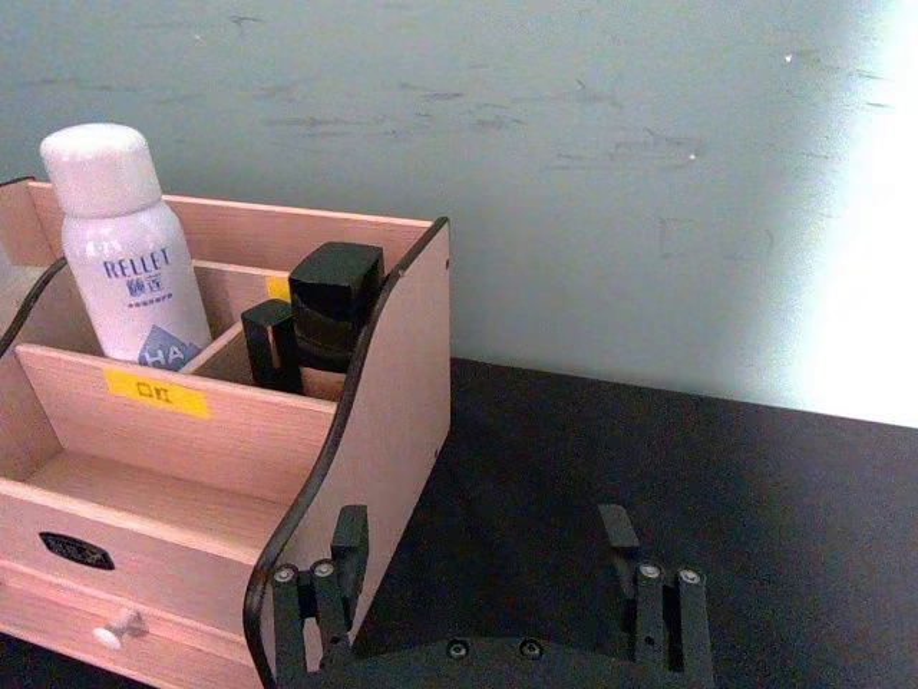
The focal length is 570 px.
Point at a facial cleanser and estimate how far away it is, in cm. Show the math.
Position in the image: (131, 259)
Edges: (71, 268), (180, 225)
Size in the image = √((180 - 71)² + (268 - 225)²) = 117 px
Actual size ≈ 4.4 cm
Depth = focal length · actual size / size in the image = 570 · 4.4 / 117 = 21.4 cm
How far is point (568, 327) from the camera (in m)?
0.40
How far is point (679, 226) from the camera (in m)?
0.34
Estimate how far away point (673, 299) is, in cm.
37.0
